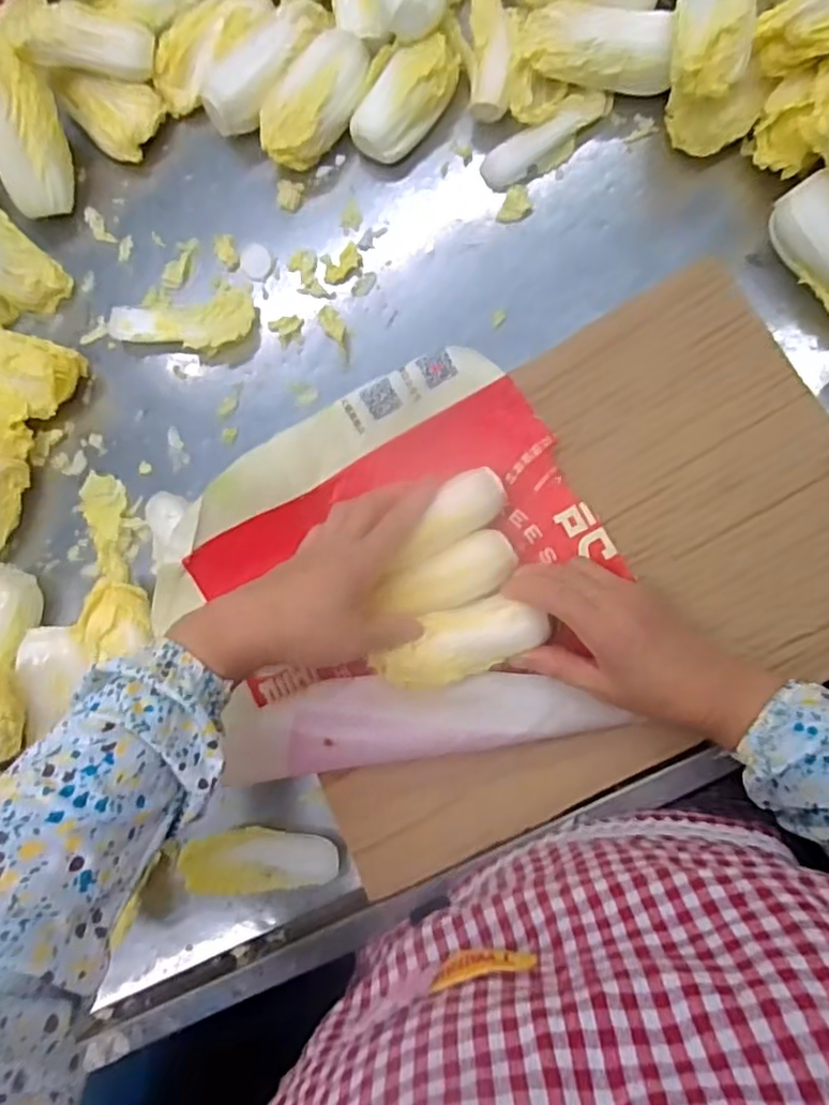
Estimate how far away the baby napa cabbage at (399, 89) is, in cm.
50.5
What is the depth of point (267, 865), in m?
0.449
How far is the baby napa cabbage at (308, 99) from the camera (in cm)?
51.5
